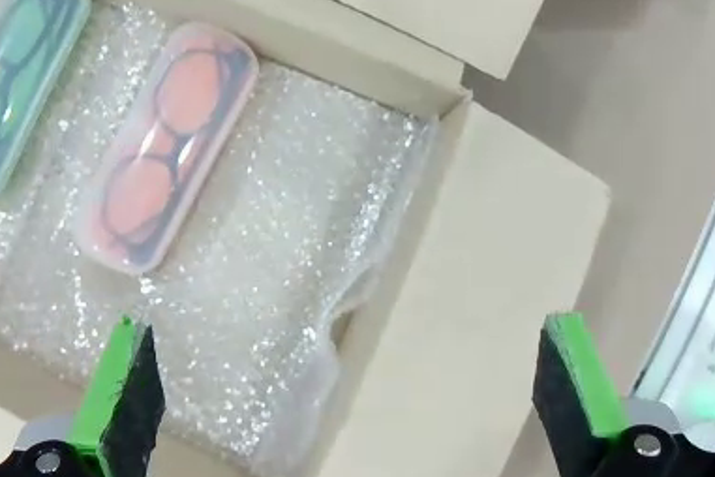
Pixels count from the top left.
how far the mint green case near (34, 23) from the pink case near (181, 119)
A rough figure will do. Approx. 0.12 metres
What's your best estimate of how long the pink case near (181, 119) is? A rough figure will do. Approx. 0.17 metres
depth from camera for the pink case near (181, 119)
A rough figure will do. Approx. 0.43 metres
